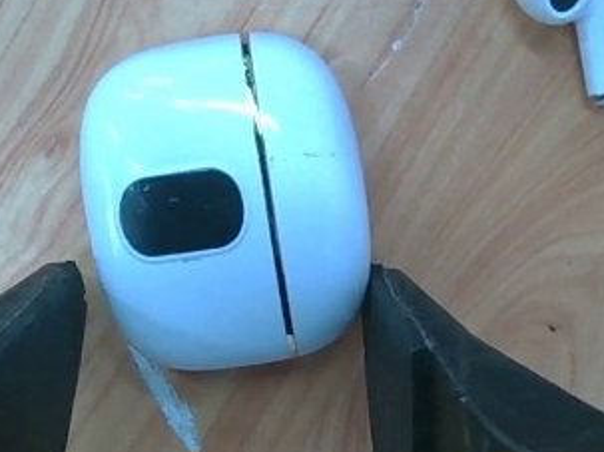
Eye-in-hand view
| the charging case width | 1.7 in |
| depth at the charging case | 5.1 in |
